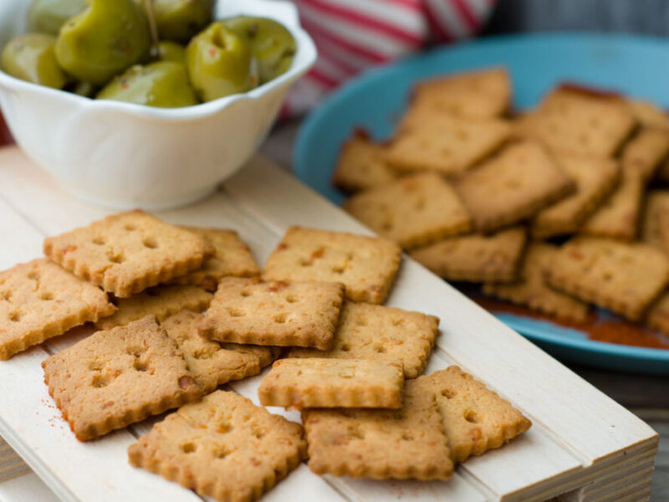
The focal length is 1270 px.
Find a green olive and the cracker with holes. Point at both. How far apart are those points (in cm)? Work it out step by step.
Green olive: pixel (152, 86), depth: about 40.0 cm
Cracker with holes: pixel (128, 253), depth: about 38.9 cm
Offset across the image: about 5.3 cm
Depth offset = 40.0 - 38.9 = 1.1 cm
Straight-line distance = sqrt(offset across the image^2 + depth offset^2) = sqrt(5.3^2 + 1.1^2) = 5.4 cm
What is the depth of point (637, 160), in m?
0.504
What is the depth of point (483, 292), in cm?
46.5
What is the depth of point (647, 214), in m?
0.495
